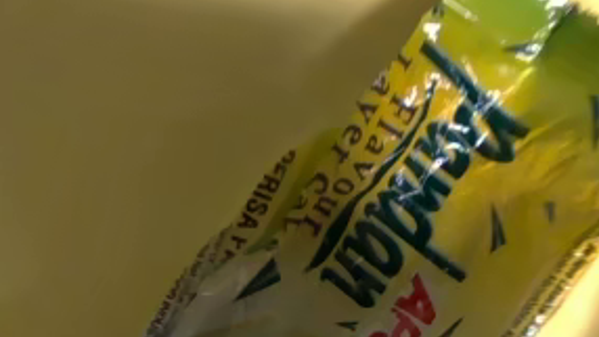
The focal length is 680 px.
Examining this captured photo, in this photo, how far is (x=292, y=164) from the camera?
0.115 meters

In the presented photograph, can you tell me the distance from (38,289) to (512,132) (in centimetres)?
8.8

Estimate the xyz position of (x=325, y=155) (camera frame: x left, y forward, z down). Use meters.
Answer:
(-0.004, 0.114, -0.002)

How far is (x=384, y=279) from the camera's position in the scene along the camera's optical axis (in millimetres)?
109

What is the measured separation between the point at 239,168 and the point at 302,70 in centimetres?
2.0

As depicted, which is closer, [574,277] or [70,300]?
[574,277]

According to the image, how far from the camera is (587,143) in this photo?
10.6 centimetres

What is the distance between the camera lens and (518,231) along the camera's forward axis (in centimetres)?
10.6

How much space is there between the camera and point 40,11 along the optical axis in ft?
0.394

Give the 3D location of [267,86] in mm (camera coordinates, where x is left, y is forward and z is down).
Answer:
(6, 119, -14)

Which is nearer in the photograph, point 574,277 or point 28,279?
point 574,277

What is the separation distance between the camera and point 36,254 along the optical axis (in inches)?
4.84

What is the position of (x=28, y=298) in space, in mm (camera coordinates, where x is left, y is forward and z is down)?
(50, 123, 24)

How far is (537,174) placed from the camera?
10.8 centimetres

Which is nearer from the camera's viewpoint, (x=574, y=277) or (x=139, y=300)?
(x=574, y=277)

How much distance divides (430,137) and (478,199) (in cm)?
1.3

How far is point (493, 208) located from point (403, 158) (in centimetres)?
1.6

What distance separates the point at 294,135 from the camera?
0.119 m

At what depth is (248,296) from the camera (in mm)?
110

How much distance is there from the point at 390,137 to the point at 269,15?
30mm
